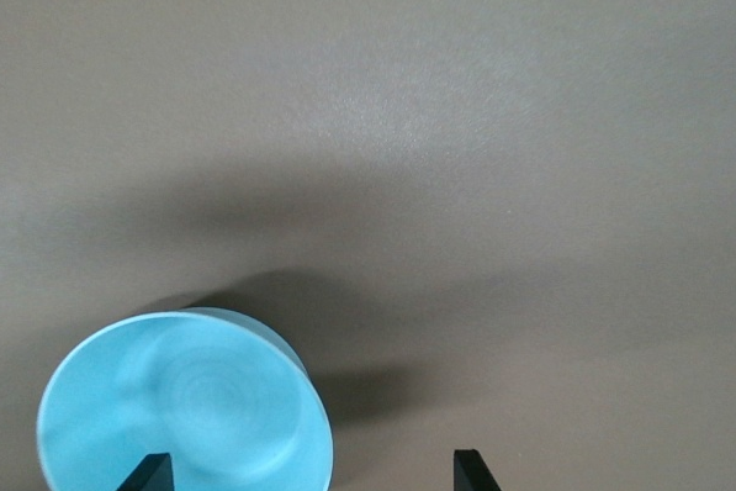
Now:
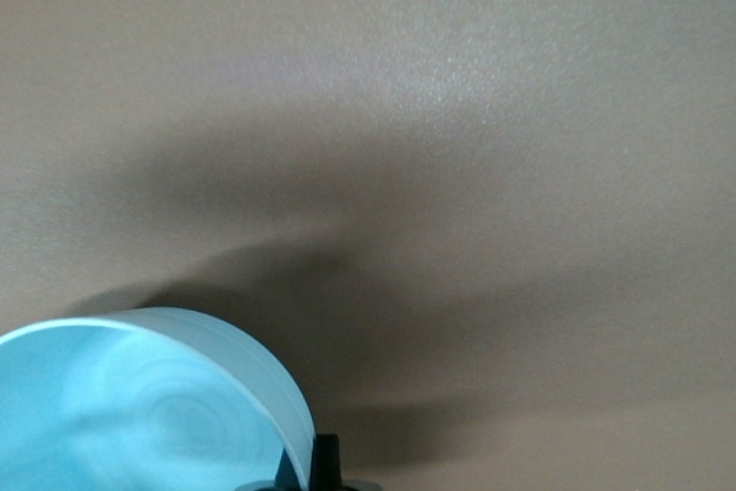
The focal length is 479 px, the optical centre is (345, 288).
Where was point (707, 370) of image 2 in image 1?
[565, 364]
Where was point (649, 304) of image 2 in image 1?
[526, 315]
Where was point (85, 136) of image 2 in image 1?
[136, 174]
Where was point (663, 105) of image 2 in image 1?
[532, 182]
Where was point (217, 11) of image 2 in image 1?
[240, 98]
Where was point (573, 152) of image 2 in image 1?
[475, 208]
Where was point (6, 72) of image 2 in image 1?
[84, 126]
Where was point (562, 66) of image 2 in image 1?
[468, 152]
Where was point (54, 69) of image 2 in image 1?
[120, 127]
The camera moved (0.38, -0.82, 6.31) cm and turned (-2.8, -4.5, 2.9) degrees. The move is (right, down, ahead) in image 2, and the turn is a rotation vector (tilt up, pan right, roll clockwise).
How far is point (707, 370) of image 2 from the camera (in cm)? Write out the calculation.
In image 1: (565, 364)
Lens distortion: small
Corrected for the turn = (565, 364) rotated by (2.8, 4.5, -2.9) degrees = (614, 330)
Shift in x = 614 - 707 = -93 px
Pixels from centre = 614 - 345 = 269 px
Depth = (focal length * move right - pixels from centre * move ahead) / shift = (479 * 0.38 - 269 * 6.31) / (-93) = (182.02 - 1697.39) / (-93) = -1515.37 / (-93) = 16.3 cm
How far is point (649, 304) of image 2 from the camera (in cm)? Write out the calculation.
In image 1: (526, 315)
Lens distortion: small
Corrected for the turn = (526, 315) rotated by (2.8, 4.5, -2.9) degrees = (571, 282)
Shift in x = 571 - 649 = -78 px
Pixels from centre = 571 - 345 = 226 px
Depth = (focal length * move right - pixels from centre * move ahead) / shift = (479 * 0.38 - 226 * 6.31) / (-78) = (182.02 - 1426.06) / (-78) = -1244.04 / (-78) = 15.9 cm
